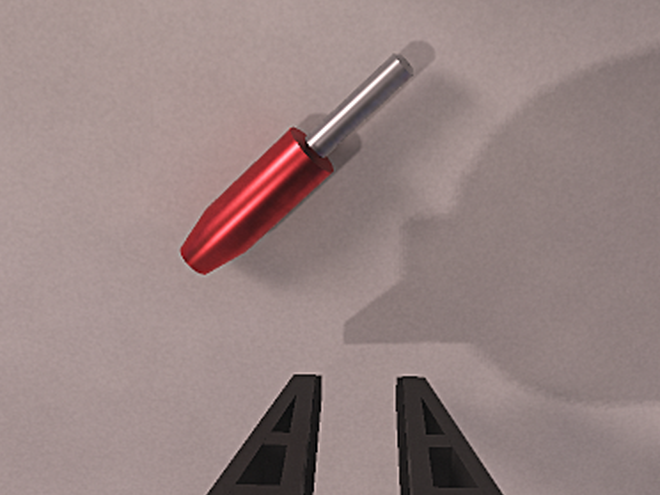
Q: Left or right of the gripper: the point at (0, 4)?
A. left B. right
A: A.
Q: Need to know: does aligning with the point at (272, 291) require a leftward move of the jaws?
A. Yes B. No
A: A.
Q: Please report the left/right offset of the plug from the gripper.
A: Left 1.0 cm.
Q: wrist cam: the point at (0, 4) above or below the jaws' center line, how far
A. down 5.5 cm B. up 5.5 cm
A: B.
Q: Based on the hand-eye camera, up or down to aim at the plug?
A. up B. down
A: A.
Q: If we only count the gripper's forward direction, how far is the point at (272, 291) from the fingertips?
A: 1.1 cm.
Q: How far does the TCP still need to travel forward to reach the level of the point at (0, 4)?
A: 1.0 cm.
